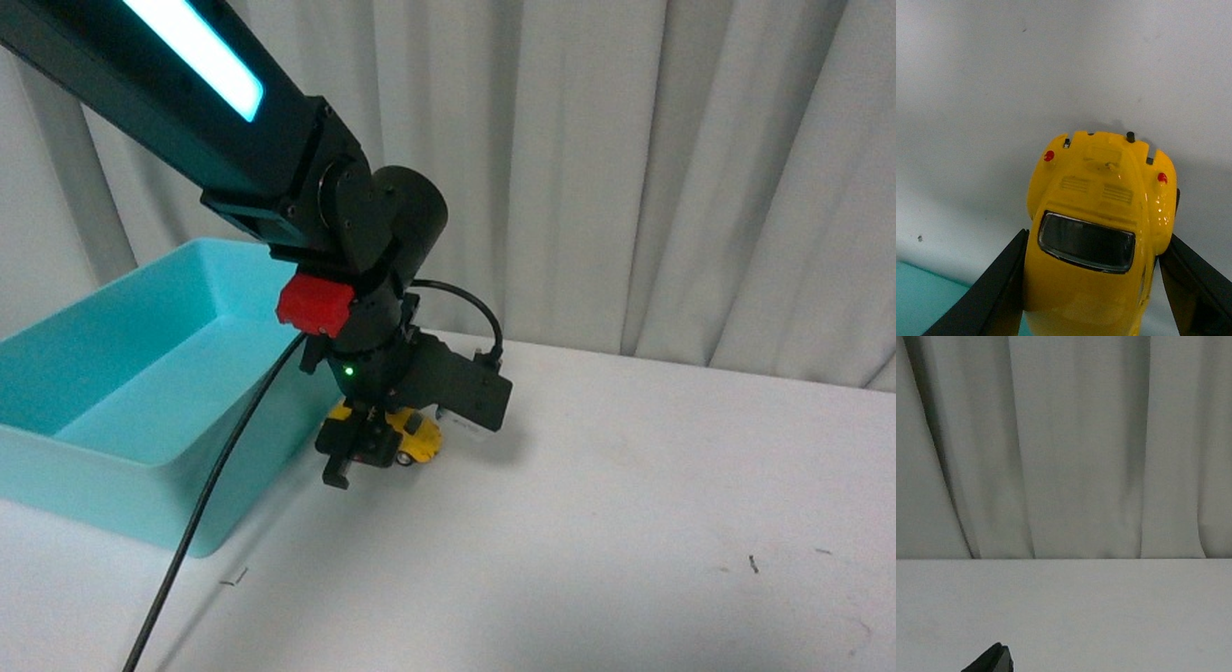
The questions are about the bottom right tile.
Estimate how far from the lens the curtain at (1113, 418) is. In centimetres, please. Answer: 49.5 centimetres or so.
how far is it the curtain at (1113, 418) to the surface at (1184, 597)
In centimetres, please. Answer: Roughly 22.7 centimetres in a straight line.
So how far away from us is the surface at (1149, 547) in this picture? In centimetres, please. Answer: It's 58.7 centimetres away.
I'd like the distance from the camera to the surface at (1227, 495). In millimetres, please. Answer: 527 millimetres, roughly.
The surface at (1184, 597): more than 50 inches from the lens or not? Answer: no
